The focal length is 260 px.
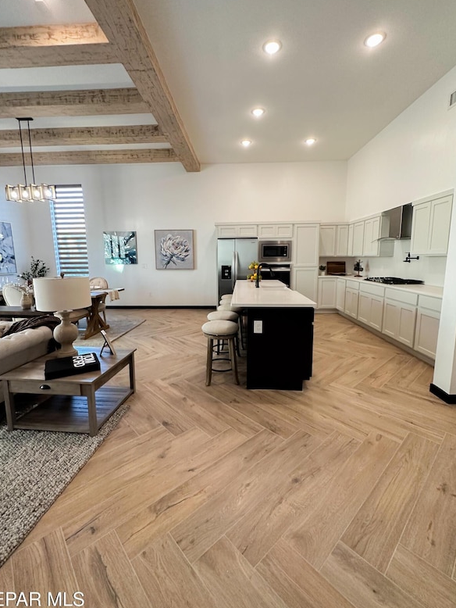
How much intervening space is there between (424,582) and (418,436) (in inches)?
40.9

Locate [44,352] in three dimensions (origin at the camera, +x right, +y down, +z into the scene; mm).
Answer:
(-1648, 433, 2329)

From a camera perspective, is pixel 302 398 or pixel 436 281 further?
pixel 436 281

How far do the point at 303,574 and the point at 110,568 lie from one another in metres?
0.80

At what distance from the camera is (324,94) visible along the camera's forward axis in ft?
11.1

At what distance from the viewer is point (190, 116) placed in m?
3.91

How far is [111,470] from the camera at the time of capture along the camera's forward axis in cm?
162

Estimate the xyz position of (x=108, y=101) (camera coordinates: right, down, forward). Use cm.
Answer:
(-158, -269, 333)

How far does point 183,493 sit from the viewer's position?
146 centimetres

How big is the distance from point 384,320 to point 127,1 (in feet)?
14.5

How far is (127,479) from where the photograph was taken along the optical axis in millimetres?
1553

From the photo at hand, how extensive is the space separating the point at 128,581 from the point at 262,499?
69 cm

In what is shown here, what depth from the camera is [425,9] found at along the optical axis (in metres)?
2.22

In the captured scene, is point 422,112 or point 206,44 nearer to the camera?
point 206,44

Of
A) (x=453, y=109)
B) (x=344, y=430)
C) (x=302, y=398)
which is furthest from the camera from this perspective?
(x=453, y=109)

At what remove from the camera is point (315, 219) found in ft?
19.5

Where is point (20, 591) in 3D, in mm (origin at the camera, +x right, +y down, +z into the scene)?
(-811, 1119, 1040)

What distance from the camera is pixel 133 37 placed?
2148 mm

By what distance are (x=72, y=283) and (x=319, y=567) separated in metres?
2.10

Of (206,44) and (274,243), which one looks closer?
(206,44)

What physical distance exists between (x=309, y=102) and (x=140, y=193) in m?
4.10

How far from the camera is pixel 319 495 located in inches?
57.2

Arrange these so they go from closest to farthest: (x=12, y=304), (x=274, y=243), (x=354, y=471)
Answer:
(x=354, y=471), (x=12, y=304), (x=274, y=243)
